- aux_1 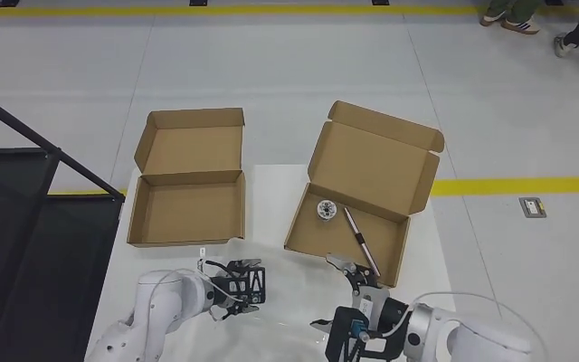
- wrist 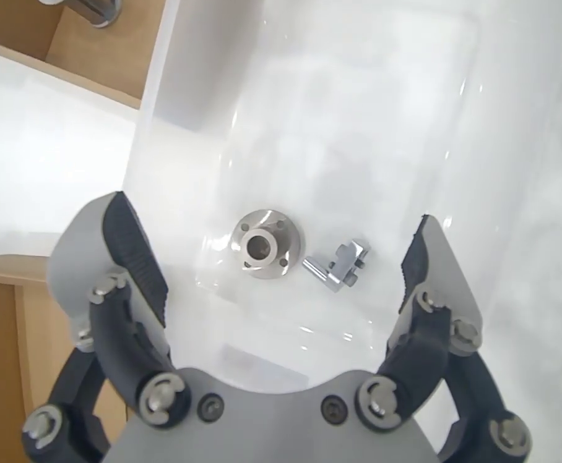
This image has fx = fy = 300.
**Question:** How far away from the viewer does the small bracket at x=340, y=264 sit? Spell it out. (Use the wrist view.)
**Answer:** Twenty-four centimetres.

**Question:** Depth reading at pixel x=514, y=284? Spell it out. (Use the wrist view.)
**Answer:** Twenty-one centimetres.

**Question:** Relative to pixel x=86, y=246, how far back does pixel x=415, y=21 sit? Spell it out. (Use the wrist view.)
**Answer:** Twelve centimetres.

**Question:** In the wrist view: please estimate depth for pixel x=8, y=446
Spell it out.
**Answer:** Thirty-two centimetres.

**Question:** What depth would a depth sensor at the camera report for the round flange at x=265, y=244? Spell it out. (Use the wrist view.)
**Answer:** Twenty-four centimetres.

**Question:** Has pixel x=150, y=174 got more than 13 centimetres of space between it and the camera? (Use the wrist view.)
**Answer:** Yes.

